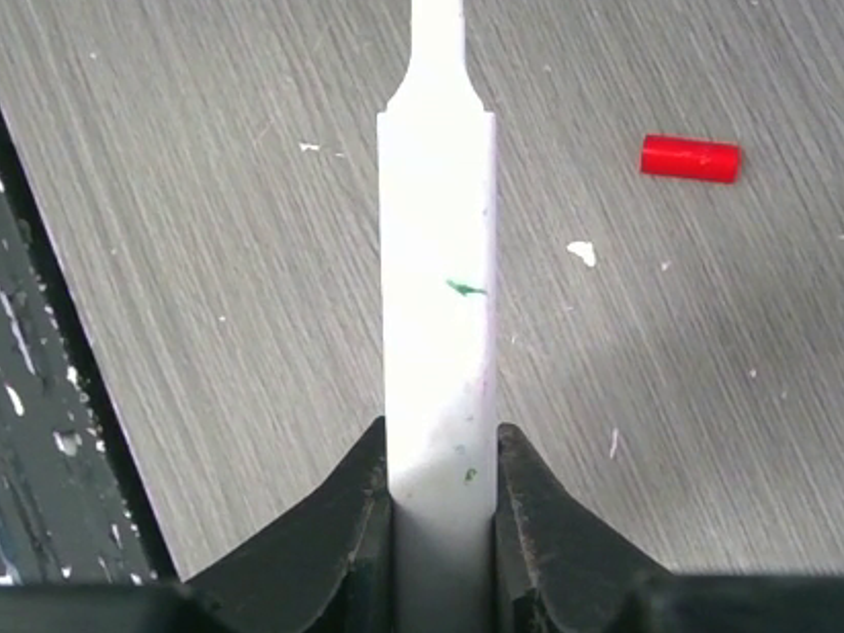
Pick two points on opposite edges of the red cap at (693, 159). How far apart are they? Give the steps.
Actual size ≈ 3.1 cm
Edge pixels: (641, 153), (740, 165)
Size in pixels = √((740 - 641)² + (165 - 153)²) = 100 px
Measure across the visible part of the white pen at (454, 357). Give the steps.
Actual size ≈ 1.2 cm
Edge pixels: (383, 359), (494, 356)
Size in pixels = √((494 - 383)² + (359 - 356)²) = 111 px
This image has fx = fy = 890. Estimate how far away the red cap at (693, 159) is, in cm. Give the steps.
Depth = focal length · actual size / size in pixels = 890 · 3.1 / 100 = 27.6 cm
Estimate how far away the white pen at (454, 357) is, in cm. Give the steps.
Depth = focal length · actual size / size in pixels = 890 · 1.2 / 111 = 9.6 cm
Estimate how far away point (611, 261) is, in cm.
29.6
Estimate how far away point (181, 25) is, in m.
0.331
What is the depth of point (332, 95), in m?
0.318
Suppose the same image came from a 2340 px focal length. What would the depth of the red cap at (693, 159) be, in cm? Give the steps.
Depth = focal length · actual size / size in pixels = 2340 · 3.1 / 100 = 72.5 cm
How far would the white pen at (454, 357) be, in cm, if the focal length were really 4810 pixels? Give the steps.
Depth = focal length · actual size / size in pixels = 4810 · 1.2 / 111 = 52.0 cm
